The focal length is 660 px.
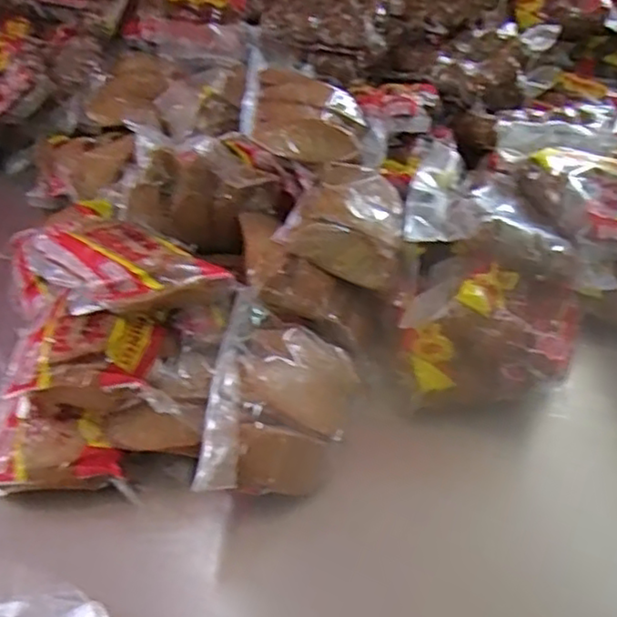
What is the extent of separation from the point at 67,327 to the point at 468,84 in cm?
44.2

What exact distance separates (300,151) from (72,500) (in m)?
0.308

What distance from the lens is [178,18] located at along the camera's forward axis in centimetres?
71.5

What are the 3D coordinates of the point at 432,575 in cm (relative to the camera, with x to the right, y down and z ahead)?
(15.7, 33.9, 84.3)

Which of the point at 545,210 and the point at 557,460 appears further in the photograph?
the point at 557,460

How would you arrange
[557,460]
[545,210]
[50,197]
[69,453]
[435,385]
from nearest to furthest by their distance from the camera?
1. [69,453]
2. [435,385]
3. [545,210]
4. [50,197]
5. [557,460]

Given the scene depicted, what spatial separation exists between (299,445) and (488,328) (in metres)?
0.159

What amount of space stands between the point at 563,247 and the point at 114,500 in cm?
37.9

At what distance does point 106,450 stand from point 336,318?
0.624 feet

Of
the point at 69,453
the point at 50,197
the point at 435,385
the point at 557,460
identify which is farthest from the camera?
the point at 557,460

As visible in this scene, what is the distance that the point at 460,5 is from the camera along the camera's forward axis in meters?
0.699

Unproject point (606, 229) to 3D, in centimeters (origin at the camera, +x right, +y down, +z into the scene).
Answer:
(23.4, -6.2, 52.4)

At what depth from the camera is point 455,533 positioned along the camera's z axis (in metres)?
0.853

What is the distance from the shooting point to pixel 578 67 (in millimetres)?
797

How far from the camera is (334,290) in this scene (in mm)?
512

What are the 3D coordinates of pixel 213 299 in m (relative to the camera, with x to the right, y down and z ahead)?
(-0.069, -0.006, 0.480)

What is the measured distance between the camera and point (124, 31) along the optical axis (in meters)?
0.745

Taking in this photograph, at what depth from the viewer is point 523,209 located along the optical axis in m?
0.550

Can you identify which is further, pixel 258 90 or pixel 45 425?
pixel 258 90

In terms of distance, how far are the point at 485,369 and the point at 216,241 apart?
24.4 centimetres

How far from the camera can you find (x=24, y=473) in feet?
1.453

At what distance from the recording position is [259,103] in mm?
555

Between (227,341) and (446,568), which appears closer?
(227,341)
